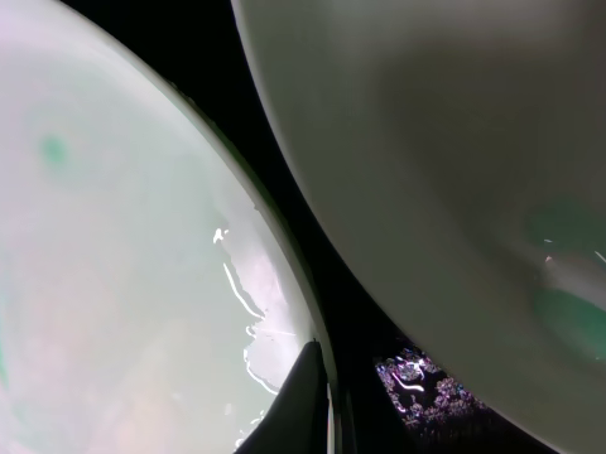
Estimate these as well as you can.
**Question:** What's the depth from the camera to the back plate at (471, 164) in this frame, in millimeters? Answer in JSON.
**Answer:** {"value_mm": 72}

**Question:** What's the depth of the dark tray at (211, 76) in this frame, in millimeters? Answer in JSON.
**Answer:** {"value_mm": 86}

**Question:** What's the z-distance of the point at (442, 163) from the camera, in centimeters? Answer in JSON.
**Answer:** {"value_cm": 7.4}

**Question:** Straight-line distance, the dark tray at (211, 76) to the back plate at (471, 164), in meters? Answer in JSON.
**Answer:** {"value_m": 0.055}

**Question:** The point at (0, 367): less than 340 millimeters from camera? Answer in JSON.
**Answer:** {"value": true}

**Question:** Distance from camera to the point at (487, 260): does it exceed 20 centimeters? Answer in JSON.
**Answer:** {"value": false}

